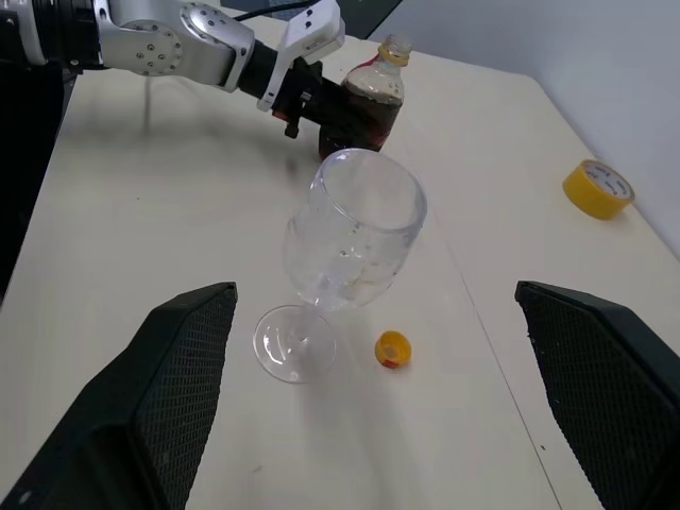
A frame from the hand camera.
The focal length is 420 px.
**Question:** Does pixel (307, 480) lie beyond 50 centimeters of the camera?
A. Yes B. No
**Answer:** B

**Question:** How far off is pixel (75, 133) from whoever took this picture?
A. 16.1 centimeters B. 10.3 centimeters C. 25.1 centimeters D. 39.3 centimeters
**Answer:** D

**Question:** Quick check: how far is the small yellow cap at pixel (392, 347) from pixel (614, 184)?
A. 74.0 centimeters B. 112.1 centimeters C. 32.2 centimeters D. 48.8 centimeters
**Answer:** D

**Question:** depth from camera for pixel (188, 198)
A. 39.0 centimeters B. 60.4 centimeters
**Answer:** A

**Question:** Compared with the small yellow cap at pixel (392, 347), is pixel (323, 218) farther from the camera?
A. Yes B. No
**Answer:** B

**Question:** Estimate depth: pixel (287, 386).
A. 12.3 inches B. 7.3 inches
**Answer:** A

